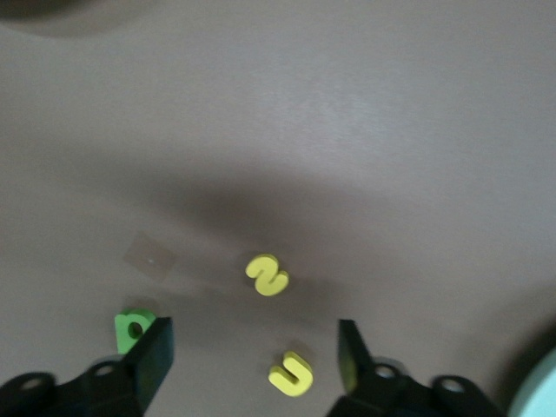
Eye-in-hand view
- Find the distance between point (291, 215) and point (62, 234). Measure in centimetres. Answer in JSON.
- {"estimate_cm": 14.8}
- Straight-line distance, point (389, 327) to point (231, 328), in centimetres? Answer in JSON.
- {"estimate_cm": 10.3}
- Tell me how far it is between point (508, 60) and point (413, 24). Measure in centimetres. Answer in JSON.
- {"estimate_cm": 5.7}
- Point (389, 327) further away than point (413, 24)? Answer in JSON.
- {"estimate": true}
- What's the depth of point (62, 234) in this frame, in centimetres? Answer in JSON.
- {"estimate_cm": 21.4}
